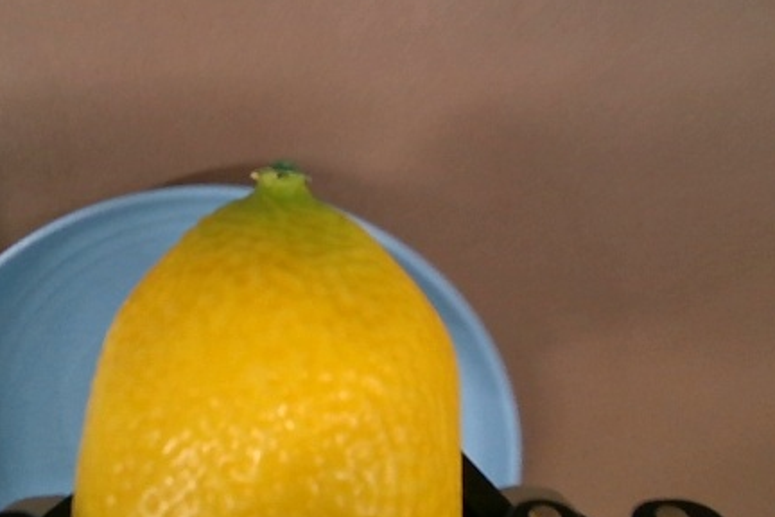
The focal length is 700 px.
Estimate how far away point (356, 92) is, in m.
0.220
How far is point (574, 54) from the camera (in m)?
0.222
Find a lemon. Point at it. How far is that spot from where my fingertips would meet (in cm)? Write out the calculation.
Where the fingertips would meet: pixel (299, 435), depth ≈ 16.4 cm
Lemon: pixel (271, 453), depth ≈ 8.4 cm
Forward = object depth − fingertip depth = 8.4 − 16.4 = -8.0 cm
Right of the fingertips ≈ 0.2 cm
Down from the fingertips ≈ -2.7 cm
Straight-line distance = √(forward² + right² + down²) = √((-8.0)² + 0.2² + (-2.7)²) = 8.4 cm
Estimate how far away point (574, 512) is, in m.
0.109
